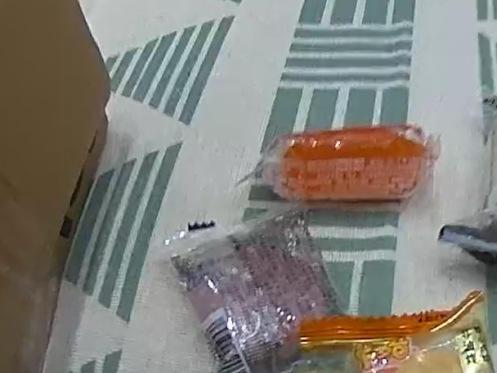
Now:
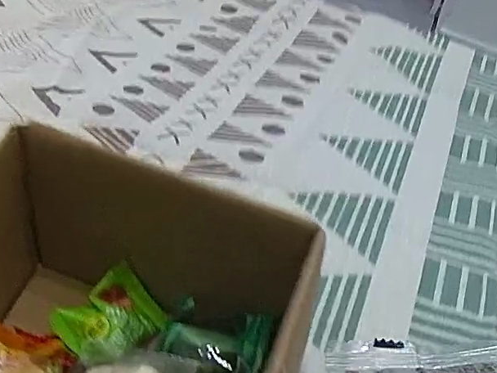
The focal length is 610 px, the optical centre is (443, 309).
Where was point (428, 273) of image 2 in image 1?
out of view
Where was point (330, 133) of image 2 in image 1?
out of view
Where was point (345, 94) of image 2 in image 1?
out of view
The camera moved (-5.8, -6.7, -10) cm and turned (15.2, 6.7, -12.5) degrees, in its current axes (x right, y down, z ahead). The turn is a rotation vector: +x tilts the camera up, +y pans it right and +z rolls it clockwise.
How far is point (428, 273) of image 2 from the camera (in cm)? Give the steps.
Same point in image 1: out of view, so can't triangulate
Depth: about 38.2 cm
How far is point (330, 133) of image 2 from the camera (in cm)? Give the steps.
Same point in image 1: out of view, so can't triangulate
Depth: about 44.3 cm
